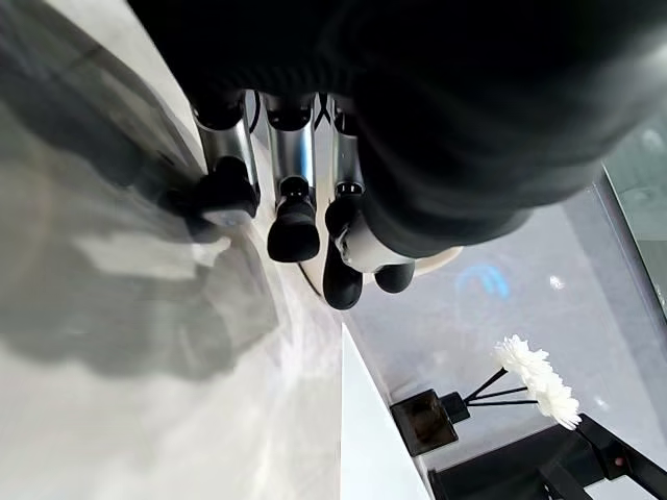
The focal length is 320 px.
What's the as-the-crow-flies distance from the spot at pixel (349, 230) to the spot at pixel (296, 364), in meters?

Somewhere around 0.060m.

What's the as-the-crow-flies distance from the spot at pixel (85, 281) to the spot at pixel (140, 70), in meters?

Somewhere around 0.103m.

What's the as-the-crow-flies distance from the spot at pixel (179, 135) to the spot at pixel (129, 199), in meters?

Somewhere around 0.059m.

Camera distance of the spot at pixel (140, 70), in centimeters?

The depth is 12.4cm.

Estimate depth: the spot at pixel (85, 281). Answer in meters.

I'd estimate 0.062m.

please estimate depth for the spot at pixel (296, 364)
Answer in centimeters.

That's 13.3cm.

